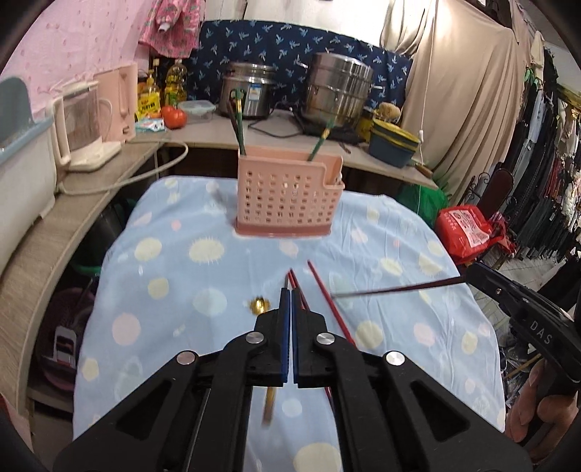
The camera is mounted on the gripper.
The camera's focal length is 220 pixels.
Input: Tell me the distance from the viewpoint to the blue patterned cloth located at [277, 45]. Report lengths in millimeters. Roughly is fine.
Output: About 834 millimeters.
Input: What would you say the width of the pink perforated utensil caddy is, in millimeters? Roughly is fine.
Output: Somewhere near 181 millimeters.
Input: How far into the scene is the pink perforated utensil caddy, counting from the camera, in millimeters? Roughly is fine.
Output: I'd estimate 366 millimeters.
